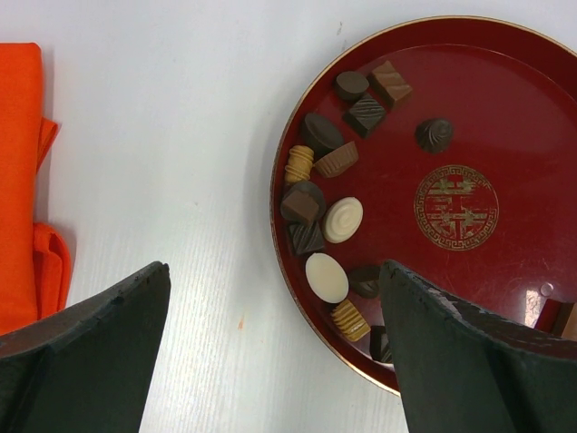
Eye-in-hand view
[request] Which vertical edge of the picture, right or left, is furthest from the red plate near x=553, y=240?
(a) left
(b) right
[reply] (a) left
[request] Which half of a non-mirrored copy of this photo contains the part of the red plate near x=553, y=240, right or left?
(a) left
(b) right
[reply] (b) right
